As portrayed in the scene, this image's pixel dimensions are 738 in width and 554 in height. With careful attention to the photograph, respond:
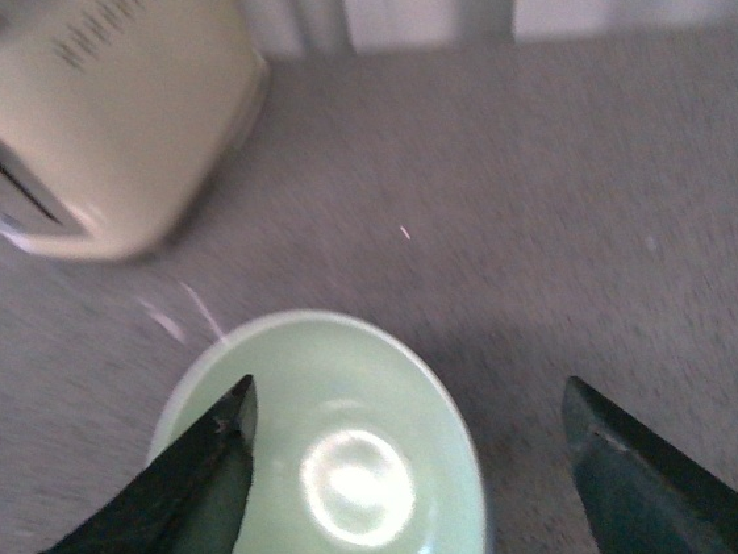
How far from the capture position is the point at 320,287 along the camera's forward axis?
1.064ft

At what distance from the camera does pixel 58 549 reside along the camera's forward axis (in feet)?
0.196

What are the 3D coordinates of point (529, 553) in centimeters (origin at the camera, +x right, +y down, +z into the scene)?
(6.6, 11.4, 21.8)

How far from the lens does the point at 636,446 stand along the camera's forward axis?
8.0 centimetres

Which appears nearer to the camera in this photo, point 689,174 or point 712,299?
point 712,299

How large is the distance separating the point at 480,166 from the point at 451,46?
0.154m

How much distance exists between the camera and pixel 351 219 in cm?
35.3

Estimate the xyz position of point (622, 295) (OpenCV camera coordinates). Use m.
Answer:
(0.134, 0.010, 0.278)

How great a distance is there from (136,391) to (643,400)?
272mm

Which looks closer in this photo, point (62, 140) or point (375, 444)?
point (375, 444)

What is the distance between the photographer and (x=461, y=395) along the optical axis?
264mm

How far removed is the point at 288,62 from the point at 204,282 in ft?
0.831

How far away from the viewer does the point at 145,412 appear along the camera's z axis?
11.62 inches

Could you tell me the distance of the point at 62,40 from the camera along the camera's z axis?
0.861 feet

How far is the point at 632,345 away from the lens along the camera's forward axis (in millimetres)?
261

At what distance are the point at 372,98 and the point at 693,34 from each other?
0.799 ft

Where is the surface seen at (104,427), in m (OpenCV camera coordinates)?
(-0.151, 0.086, 0.295)

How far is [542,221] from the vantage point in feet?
1.043

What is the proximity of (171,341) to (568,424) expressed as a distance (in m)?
0.275

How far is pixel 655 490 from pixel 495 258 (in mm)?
240

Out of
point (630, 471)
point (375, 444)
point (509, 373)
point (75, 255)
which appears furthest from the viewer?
point (75, 255)

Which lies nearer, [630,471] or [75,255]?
[630,471]

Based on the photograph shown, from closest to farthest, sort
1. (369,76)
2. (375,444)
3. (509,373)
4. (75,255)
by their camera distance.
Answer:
(375,444) → (509,373) → (75,255) → (369,76)
